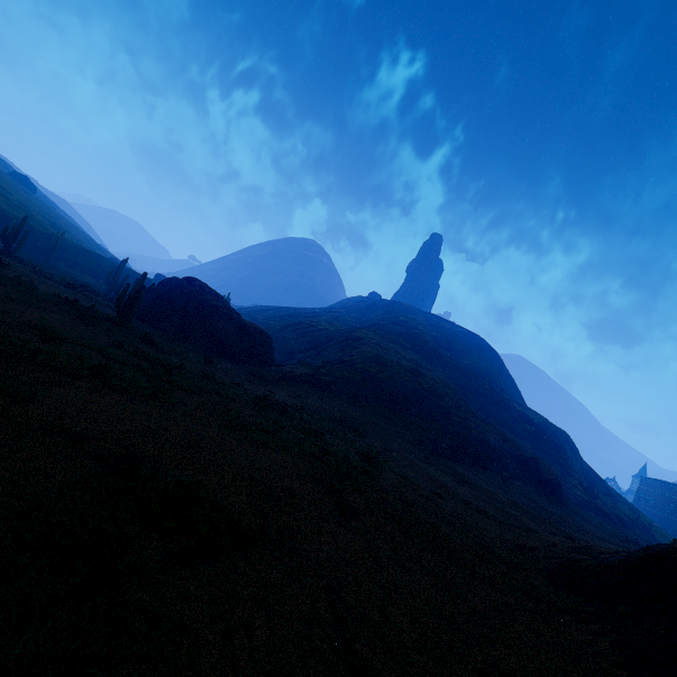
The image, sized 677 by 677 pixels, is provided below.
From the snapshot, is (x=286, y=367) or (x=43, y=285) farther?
(x=286, y=367)

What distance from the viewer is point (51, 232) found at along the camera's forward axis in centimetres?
5743

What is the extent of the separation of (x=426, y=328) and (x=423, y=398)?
39.2 m

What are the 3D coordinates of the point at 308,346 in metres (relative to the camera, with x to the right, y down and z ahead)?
(-4.11, 1.10, 48.93)

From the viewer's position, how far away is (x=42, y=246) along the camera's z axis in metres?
54.4

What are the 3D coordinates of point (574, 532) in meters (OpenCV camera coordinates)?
(13.44, 11.07, 20.08)

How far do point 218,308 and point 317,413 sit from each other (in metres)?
13.4

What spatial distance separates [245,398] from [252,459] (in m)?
7.06

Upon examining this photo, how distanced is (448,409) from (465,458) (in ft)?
21.3

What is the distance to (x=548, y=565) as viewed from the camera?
330 inches

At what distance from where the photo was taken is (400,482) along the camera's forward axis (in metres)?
12.2

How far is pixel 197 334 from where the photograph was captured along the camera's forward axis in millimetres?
26615

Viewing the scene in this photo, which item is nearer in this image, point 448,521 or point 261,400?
point 448,521

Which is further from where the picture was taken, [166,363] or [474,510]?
[166,363]

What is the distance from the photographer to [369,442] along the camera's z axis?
1823 cm

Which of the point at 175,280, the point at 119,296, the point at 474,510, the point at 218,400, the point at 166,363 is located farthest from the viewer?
the point at 175,280

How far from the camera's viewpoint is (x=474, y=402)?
2024 inches

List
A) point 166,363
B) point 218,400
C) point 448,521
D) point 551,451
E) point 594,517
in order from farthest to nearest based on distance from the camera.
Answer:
point 551,451 > point 594,517 > point 166,363 > point 218,400 > point 448,521

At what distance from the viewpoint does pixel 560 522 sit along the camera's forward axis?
72.4ft

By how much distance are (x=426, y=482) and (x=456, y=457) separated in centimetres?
1433

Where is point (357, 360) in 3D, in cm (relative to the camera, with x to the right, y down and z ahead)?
(186, 220, 3485)

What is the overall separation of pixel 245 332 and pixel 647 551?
24976mm

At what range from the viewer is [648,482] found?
77849 millimetres
